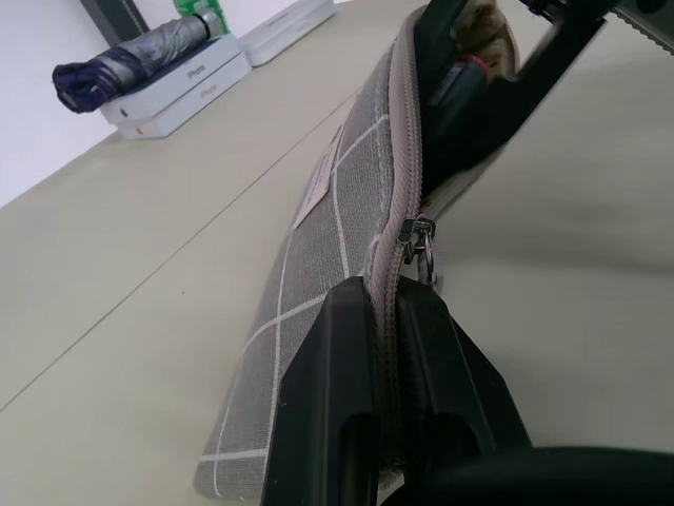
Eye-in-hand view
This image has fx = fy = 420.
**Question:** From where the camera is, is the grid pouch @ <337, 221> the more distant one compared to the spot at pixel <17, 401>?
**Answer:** no

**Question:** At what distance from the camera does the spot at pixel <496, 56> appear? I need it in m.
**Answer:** around 0.131 metres

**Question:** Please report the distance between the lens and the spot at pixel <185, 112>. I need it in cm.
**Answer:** around 49.8 centimetres

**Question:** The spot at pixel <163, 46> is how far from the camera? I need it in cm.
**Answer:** around 49.9 centimetres

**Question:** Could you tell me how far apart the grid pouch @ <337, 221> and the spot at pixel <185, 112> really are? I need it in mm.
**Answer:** around 450 millimetres

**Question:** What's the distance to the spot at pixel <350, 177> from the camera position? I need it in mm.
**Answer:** around 122 millimetres

